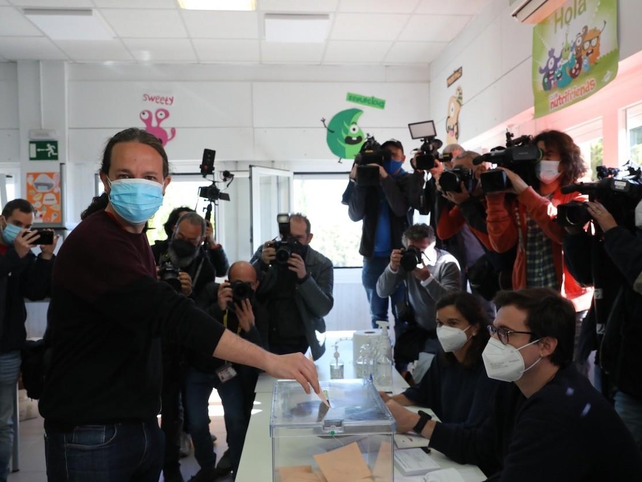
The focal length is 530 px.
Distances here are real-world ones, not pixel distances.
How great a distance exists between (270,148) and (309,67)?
3.29 feet

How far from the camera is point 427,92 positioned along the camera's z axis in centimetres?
607

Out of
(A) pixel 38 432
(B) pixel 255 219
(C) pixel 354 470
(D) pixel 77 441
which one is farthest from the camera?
(B) pixel 255 219

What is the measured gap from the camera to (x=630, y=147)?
124 inches

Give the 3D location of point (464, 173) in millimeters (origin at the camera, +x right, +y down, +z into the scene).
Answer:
(699, -326, 2585)

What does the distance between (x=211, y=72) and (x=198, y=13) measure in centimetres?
136

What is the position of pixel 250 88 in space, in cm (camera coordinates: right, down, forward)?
(-78, -169, 590)

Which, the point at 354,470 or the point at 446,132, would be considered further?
the point at 446,132

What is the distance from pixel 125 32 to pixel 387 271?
345cm

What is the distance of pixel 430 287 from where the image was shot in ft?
10.1

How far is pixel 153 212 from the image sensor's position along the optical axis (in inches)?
48.9

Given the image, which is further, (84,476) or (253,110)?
(253,110)

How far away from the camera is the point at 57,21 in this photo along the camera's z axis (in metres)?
4.58

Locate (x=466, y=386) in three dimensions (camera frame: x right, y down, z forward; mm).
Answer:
(540, 542, 1980)

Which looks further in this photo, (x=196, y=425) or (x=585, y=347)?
(x=196, y=425)

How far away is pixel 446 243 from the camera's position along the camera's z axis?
328 centimetres

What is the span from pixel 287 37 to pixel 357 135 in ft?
4.79

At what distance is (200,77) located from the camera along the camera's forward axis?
585 centimetres

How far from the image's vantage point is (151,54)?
5.50 metres

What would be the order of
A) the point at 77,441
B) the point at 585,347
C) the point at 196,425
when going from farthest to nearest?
1. the point at 196,425
2. the point at 585,347
3. the point at 77,441

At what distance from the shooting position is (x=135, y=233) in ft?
4.13

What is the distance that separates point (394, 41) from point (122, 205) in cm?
466

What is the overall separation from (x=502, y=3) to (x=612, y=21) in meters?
1.52
